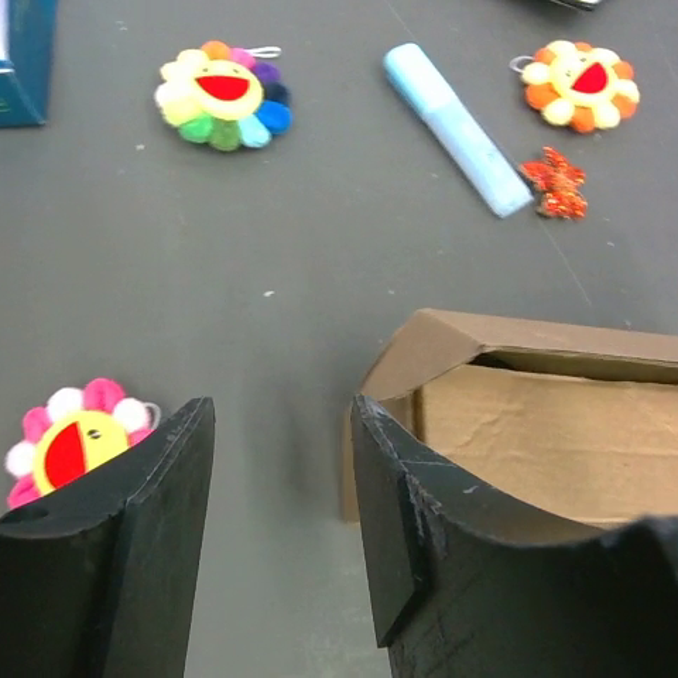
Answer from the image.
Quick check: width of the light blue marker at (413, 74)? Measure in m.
0.022 meters
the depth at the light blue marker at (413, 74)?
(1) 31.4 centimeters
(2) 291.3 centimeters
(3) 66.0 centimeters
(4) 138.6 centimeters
(1) 31.4 centimeters
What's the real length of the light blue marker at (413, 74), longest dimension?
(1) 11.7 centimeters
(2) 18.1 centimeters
(1) 11.7 centimeters
